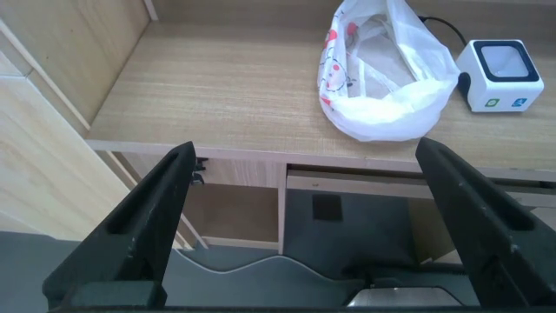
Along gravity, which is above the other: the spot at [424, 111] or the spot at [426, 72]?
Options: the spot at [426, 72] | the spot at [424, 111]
the spot at [424, 111]
